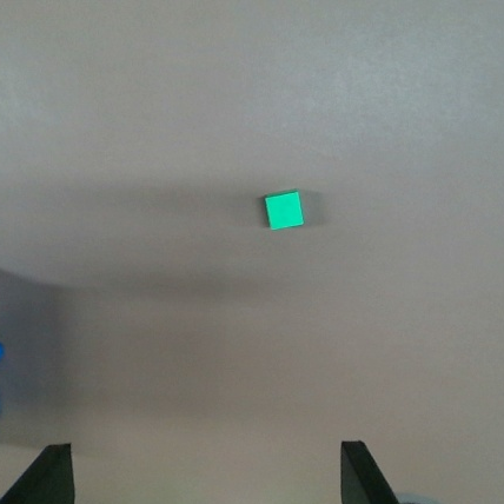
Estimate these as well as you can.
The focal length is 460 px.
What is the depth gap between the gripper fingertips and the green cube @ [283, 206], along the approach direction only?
34.2 cm along the approach axis.

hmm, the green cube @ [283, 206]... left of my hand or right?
I'd say right.

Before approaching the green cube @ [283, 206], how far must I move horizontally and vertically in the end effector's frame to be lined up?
Go 6.3 cm right and 10.5 cm up.

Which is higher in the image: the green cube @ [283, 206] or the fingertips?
The green cube @ [283, 206] is higher in the image.

